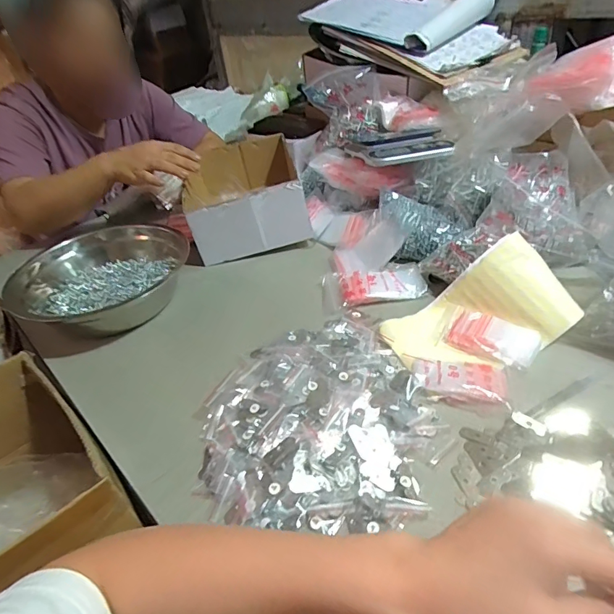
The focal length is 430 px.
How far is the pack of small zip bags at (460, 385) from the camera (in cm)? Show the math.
Endpoints: (411, 370), (507, 380)
True size ≈ 10.3 cm
Apparent size = √((507 - 411)² + (380 - 370)²) = 97 px
Distance from the camera = focal length · true size / apparent size = 430 · 10.3 / 97 = 45.7 cm
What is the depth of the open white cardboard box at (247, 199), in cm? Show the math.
Endpoints: (185, 215), (301, 183)
True size ≈ 22.1 cm
Apparent size = √((301 - 185)² + (215 - 183)²) = 120 px
Distance from the camera = focal length · true size / apparent size = 430 · 22.1 / 120 = 79.2 cm
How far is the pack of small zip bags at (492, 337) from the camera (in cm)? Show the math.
Endpoints: (449, 322), (538, 353)
True size ≈ 11.1 cm
Apparent size = √((538 - 449)² + (353 - 322)²) = 94 px
Distance from the camera = focal length · true size / apparent size = 430 · 11.1 / 94 = 50.8 cm
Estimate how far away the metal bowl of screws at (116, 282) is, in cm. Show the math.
Endpoints: (0, 299), (189, 252)
True size ≈ 28.8 cm
Apparent size = √((189 - 0)² + (299 - 252)²) = 195 px
Distance from the camera = focal length · true size / apparent size = 430 · 28.8 / 195 = 63.5 cm
